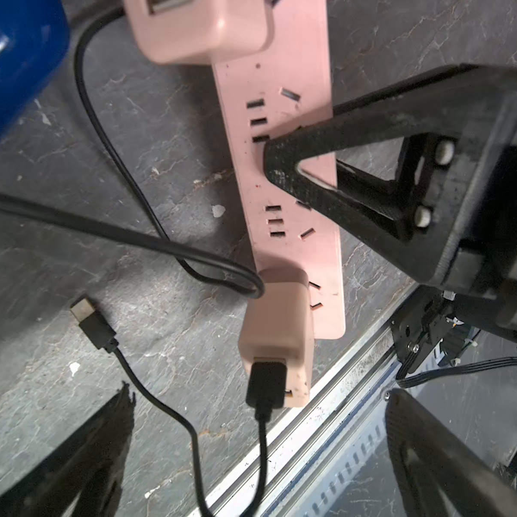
estimated width of the black plug at [268, 374]	14 millimetres
the black plug at [268, 374] depth	108 millimetres
